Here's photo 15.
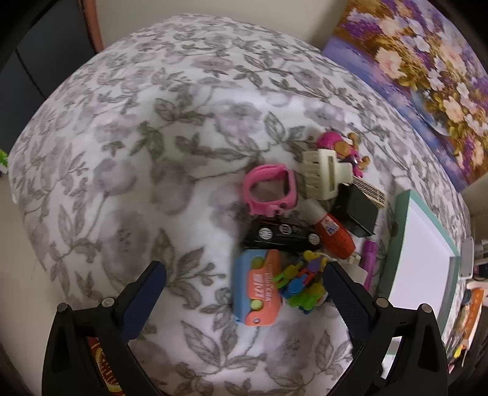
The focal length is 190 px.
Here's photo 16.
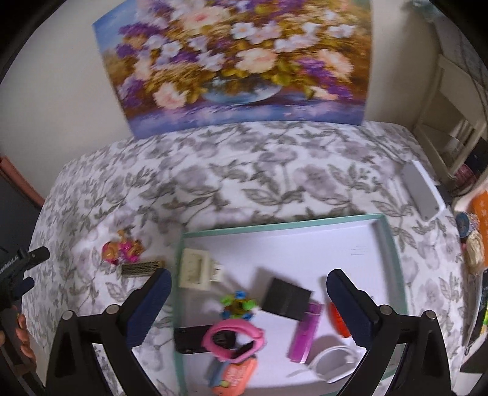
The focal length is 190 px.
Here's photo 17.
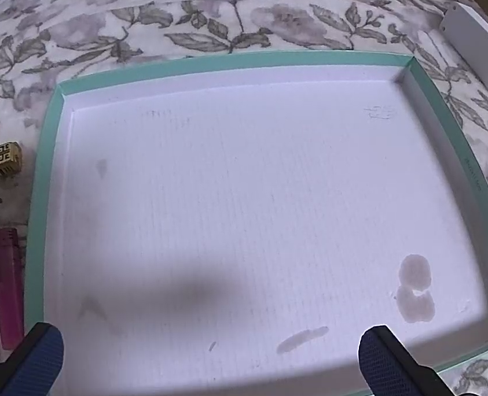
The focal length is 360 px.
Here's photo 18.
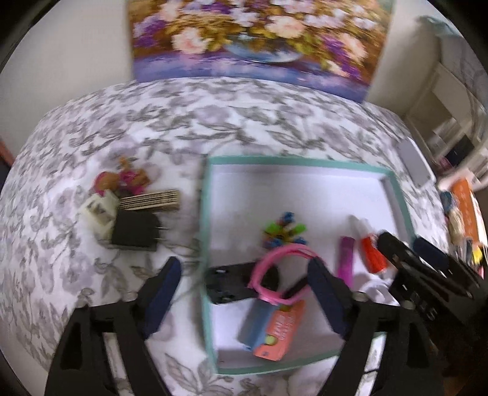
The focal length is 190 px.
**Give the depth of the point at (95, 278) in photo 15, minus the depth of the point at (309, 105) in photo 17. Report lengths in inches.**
-4.7

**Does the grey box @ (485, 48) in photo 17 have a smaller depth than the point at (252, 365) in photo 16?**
no

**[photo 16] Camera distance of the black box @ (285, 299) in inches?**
7.4

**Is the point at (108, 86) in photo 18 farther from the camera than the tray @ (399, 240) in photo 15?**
yes

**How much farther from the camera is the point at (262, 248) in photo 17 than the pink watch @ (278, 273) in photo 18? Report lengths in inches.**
1.3

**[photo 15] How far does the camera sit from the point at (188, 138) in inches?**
7.8

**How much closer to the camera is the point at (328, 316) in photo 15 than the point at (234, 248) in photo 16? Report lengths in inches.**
3.4

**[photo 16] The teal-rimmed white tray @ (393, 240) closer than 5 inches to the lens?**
no

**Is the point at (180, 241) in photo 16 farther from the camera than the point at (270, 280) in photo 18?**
yes

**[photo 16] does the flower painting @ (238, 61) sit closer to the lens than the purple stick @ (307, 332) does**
no

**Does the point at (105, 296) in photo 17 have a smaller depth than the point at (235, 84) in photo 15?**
yes

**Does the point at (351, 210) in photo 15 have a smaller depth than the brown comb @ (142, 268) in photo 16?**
yes

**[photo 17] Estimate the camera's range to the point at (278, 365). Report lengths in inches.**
6.9

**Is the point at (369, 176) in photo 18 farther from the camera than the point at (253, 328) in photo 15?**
yes

